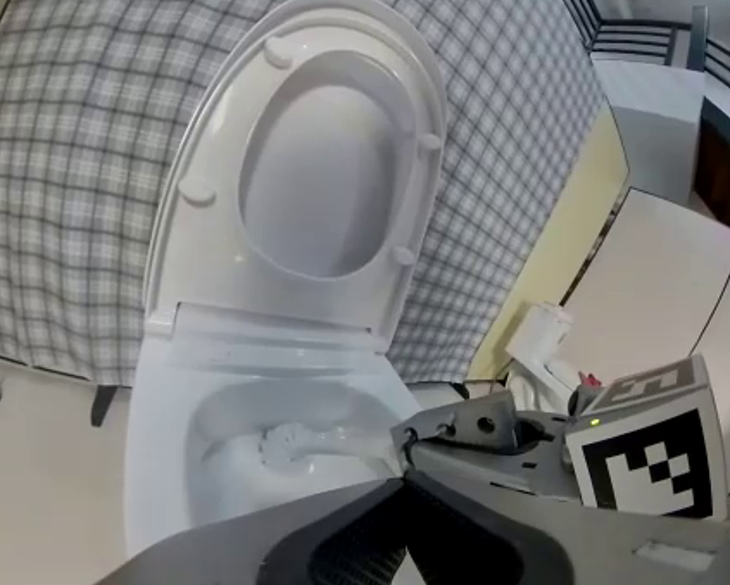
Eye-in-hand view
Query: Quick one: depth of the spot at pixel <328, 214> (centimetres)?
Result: approximately 40.1 centimetres
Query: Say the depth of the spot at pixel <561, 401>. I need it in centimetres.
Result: approximately 90.2 centimetres
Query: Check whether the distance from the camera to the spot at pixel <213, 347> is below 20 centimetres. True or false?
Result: false
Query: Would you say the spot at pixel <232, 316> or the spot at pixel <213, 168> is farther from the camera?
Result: the spot at pixel <232, 316>
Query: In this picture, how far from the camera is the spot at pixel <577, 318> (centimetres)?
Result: approximately 135.6 centimetres
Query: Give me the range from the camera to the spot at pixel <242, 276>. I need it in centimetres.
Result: approximately 32.2 centimetres
